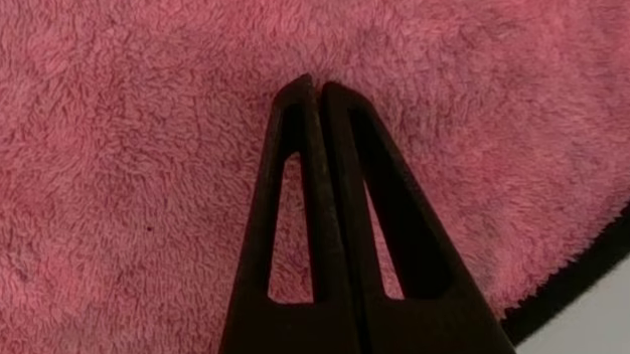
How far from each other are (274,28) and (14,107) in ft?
0.181

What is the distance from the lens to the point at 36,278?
0.443ft

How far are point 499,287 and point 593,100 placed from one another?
42 mm

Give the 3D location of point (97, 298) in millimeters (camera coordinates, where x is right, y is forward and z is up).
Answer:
(-46, 136, -25)

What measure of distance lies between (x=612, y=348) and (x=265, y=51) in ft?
0.320

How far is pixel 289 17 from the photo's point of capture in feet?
0.400

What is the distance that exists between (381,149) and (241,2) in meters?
0.041

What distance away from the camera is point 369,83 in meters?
0.125

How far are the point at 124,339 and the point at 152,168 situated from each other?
0.124 feet

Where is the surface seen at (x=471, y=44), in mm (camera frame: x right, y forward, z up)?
(29, 123, 25)

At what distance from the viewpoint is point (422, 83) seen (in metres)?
0.125

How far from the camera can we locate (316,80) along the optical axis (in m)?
0.125

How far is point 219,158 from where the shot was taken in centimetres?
12.9

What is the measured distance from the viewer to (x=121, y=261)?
0.134 m

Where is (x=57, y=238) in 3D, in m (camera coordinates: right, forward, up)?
(-0.054, 0.133, -0.013)

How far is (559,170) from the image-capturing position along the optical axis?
0.131 metres

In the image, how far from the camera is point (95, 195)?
0.131 m

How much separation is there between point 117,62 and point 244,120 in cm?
2.8
